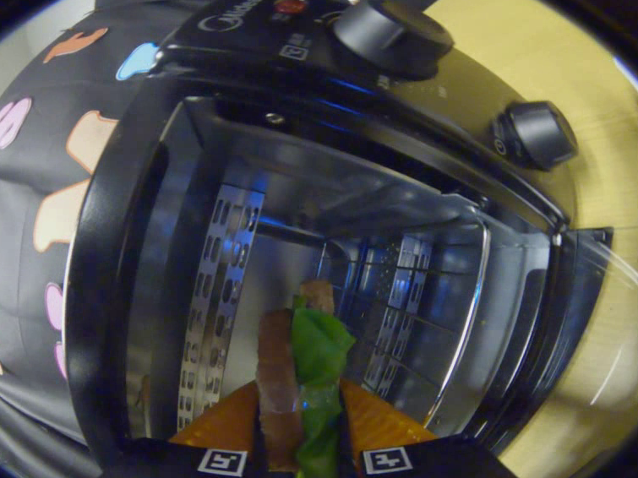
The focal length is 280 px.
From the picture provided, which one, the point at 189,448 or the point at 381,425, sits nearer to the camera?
the point at 189,448

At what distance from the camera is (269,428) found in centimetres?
7.9

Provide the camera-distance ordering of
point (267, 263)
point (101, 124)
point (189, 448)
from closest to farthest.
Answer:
1. point (189, 448)
2. point (267, 263)
3. point (101, 124)

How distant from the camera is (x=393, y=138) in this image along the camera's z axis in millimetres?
69

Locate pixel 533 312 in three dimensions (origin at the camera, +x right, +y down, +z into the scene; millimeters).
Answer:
(96, 34, 91)

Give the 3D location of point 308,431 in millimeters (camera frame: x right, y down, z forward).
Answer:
(-3, 83, 80)

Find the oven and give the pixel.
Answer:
(299, 204)

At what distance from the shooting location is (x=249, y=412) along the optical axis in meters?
0.09

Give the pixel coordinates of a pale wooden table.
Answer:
(608,292)

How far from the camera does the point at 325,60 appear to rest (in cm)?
5.4

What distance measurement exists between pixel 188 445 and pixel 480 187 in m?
0.14

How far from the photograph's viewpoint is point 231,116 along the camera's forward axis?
68 mm

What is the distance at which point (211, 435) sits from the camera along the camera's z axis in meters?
0.07

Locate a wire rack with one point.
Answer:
(435, 290)

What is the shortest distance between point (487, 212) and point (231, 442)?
5.29 inches

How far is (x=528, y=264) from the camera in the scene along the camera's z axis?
0.10 m

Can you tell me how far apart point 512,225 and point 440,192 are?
0.127ft

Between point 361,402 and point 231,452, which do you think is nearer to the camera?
point 231,452

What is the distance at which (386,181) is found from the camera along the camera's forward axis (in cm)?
9.8

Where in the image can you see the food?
(299, 382)

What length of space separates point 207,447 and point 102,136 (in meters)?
0.65
